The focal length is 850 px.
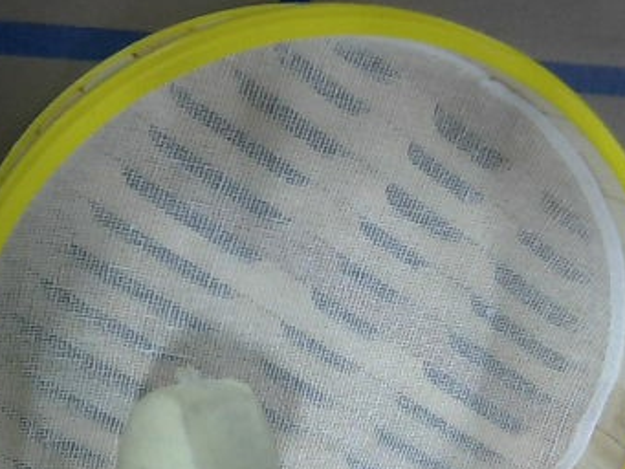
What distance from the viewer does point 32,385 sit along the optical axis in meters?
0.247

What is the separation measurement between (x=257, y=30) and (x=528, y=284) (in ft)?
0.428

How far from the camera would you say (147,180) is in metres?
0.242

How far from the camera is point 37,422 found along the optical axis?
0.251 metres

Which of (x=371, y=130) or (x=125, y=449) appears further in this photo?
(x=371, y=130)

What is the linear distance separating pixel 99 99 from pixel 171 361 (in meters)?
0.092

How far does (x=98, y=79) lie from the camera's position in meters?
0.240

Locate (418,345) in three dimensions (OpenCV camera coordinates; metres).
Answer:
(0.035, 0.037, 0.282)

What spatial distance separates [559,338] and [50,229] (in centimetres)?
16.7

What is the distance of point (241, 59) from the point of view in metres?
0.239

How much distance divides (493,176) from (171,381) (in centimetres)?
11.8

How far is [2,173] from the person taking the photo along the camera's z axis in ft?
0.821

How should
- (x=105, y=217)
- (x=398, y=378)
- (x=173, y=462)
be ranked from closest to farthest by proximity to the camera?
(x=173, y=462) < (x=105, y=217) < (x=398, y=378)

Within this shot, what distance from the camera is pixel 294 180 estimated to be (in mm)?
254

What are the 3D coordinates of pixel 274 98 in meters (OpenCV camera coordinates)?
(-0.011, -0.039, 0.244)

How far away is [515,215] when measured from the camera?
271mm

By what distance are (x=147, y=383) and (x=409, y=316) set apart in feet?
0.285

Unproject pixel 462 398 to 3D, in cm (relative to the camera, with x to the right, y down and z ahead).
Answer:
(5.1, 5.6, 29.1)

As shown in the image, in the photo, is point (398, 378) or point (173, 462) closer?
point (173, 462)

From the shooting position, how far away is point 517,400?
292mm

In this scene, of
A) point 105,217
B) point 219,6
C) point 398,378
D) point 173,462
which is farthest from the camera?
point 398,378

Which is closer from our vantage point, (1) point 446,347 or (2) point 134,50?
(2) point 134,50

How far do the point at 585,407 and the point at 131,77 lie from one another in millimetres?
188
